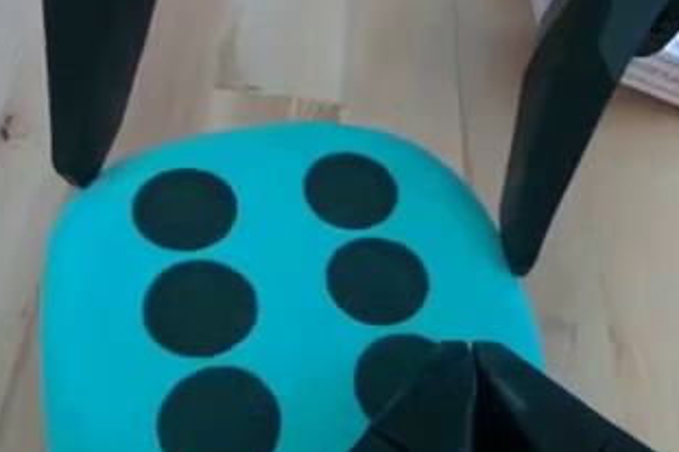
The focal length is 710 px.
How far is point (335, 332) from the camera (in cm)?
11.2
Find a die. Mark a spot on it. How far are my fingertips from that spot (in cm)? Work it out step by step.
Where the fingertips would meet: pixel (476, 376), depth ≈ 11.0 cm
Die: pixel (271, 258), depth ≈ 11.6 cm
Forward = object depth − fingertip depth = 11.6 − 11.0 = 0.6 cm
Right of the fingertips ≈ -3.3 cm
Down from the fingertips ≈ -1.8 cm
Straight-line distance = √(forward² + right² + down²) = √(0.6² + (-3.3)² + (-1.8)²) = 3.8 cm
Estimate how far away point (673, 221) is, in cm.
24.8
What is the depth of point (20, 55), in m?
0.232
